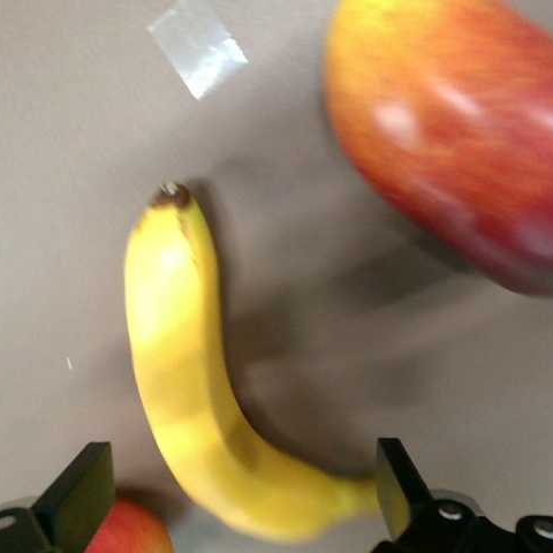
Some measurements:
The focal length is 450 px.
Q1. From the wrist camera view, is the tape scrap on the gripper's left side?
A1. Yes

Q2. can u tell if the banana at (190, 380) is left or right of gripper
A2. Left

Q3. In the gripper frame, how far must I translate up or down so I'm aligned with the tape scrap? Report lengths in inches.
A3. 5.8 in up

